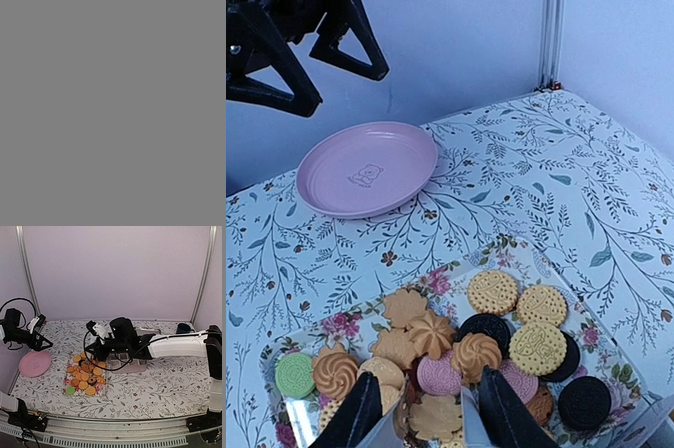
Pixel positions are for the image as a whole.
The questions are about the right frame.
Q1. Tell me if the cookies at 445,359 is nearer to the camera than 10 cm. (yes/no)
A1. No.

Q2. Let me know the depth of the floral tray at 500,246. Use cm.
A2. Approximately 32.8 cm.

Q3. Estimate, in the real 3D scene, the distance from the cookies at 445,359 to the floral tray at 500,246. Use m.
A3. ~0.131 m

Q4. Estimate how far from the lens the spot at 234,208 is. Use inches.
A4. The spot at 234,208 sits about 16.0 in away.

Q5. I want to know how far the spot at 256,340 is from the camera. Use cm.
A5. It's roughly 27.2 cm from the lens.

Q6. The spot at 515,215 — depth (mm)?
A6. Close to 371 mm.

